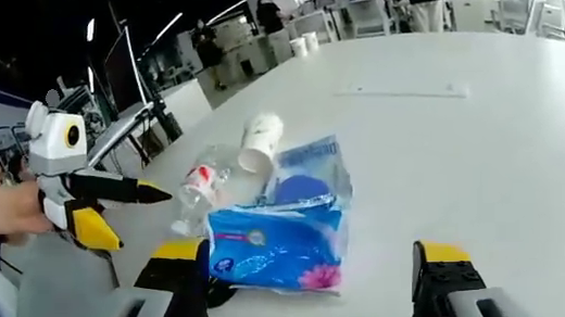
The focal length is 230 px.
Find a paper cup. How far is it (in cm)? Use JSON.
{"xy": [264, 128], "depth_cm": 35.4}
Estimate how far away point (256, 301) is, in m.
0.181
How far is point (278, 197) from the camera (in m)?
0.284
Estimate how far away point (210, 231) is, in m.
0.199
